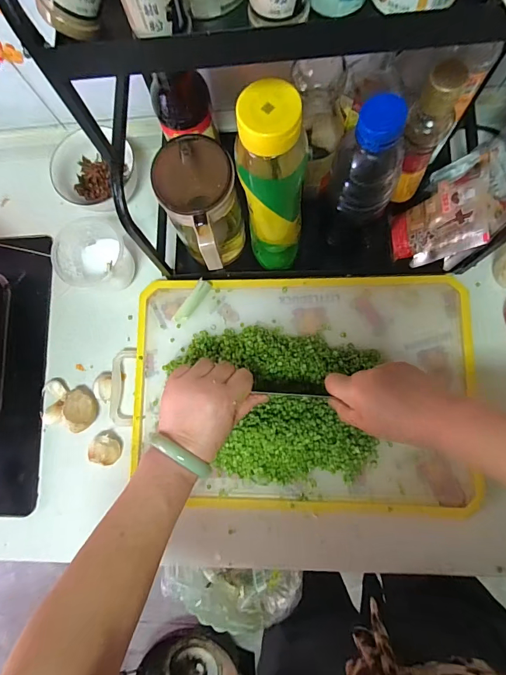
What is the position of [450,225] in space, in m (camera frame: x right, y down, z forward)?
(0.235, -0.133, 0.456)

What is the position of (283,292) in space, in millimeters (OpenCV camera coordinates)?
(42, -60, 516)

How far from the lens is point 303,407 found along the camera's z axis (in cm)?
46.8

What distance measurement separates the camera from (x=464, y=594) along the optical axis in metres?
0.499

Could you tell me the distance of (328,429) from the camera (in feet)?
1.483

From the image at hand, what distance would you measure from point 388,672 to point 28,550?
46.7 centimetres

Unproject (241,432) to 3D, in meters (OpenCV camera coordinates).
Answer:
(-0.013, 0.113, 0.443)

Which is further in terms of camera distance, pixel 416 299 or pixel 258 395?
pixel 416 299

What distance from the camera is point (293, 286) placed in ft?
1.691

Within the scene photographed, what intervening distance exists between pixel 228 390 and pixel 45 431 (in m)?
0.307

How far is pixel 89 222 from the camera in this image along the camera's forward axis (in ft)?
1.688

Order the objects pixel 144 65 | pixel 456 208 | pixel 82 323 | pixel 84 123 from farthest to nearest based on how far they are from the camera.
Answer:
1. pixel 82 323
2. pixel 456 208
3. pixel 144 65
4. pixel 84 123

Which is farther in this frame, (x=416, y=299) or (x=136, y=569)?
(x=416, y=299)

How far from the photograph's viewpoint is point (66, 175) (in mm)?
538

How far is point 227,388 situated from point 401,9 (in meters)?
0.320

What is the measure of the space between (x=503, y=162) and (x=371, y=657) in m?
0.510

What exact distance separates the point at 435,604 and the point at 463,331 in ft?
1.241

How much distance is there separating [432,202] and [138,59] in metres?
0.368

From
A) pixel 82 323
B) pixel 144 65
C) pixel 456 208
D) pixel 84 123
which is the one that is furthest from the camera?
pixel 82 323

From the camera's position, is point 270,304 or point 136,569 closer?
point 136,569

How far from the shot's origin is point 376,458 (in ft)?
1.526

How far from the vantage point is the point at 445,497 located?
45.6 cm

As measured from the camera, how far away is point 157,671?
1152 mm
